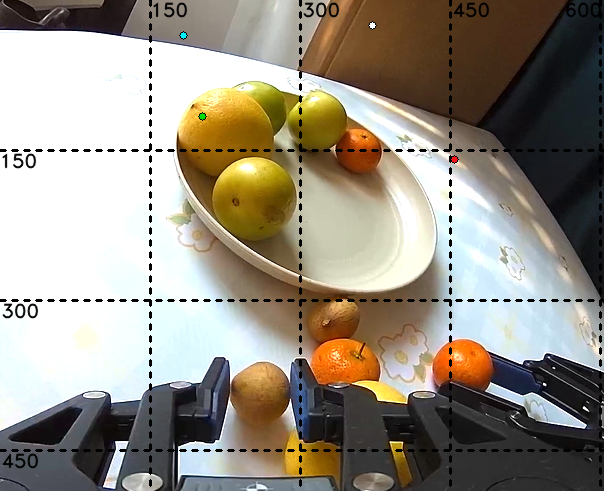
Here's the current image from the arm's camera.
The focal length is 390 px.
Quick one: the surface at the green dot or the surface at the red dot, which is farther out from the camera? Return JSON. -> {"result": "surface at the red dot"}
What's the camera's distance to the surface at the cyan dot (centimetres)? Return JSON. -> {"result_cm": 91.5}
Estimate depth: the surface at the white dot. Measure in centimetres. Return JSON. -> {"result_cm": 43.8}
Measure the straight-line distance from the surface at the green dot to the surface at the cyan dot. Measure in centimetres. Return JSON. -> {"result_cm": 89.5}
